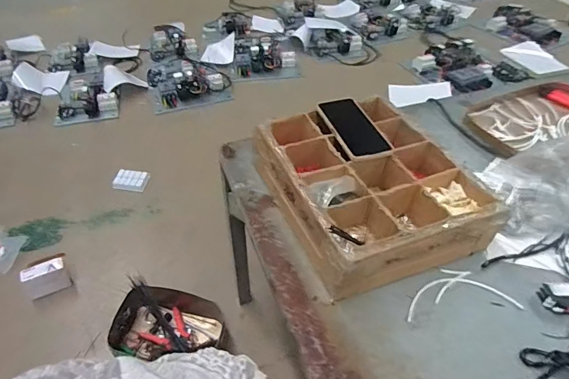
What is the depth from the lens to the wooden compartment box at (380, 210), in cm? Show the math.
Edge pixels: (313, 268), (502, 202)
Real size parallel to the image plane: about 35.4 cm
Size in pixels = sqrt((502 - 313)^2 + (268 - 202)^2) = 200 px
Focal length: about 400 px
Depth = focal length * real size / size in pixels = 400 * 35.4 / 200 = 70.8 cm
